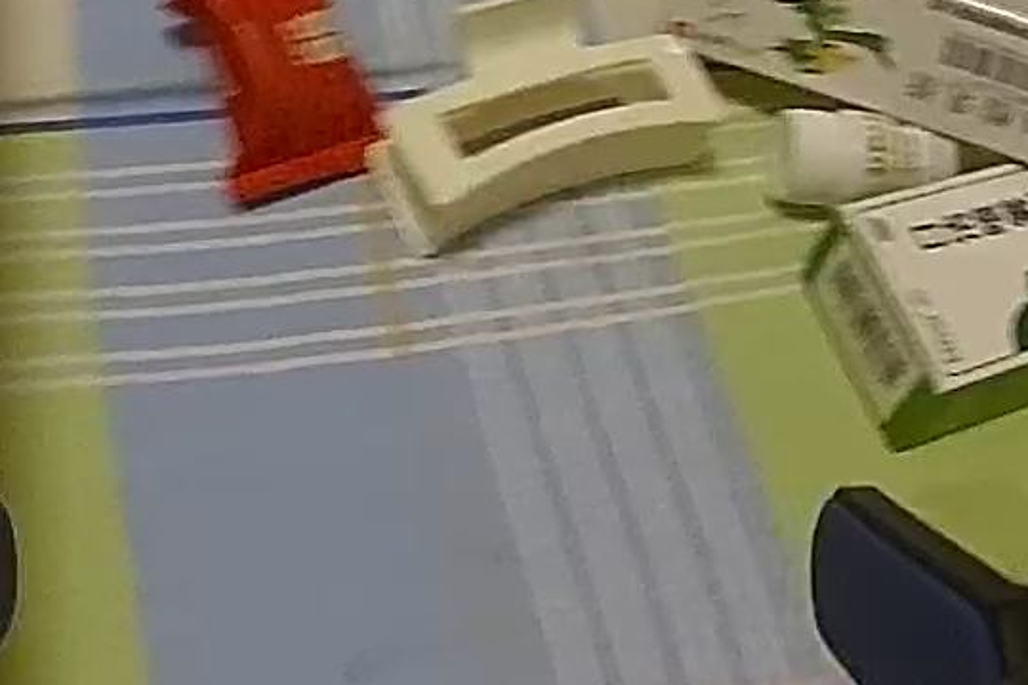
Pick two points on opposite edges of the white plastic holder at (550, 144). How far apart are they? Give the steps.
Actual span ≈ 8.6 cm
Edge pixels: (372, 157), (683, 52)
Span in the image = √((683 − 372)² + (157 − 52)²) = 328 px
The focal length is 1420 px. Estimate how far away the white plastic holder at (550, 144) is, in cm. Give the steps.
Depth = focal length × actual span ÷ span in the image = 1420 × 8.6 ÷ 328 = 37.2 cm
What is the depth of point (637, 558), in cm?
30.5
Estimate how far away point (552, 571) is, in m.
0.301
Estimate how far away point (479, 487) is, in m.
0.311
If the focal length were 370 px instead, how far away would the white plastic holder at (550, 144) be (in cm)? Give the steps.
Depth = focal length × actual span ÷ span in the image = 370 × 8.6 ÷ 328 = 9.7 cm
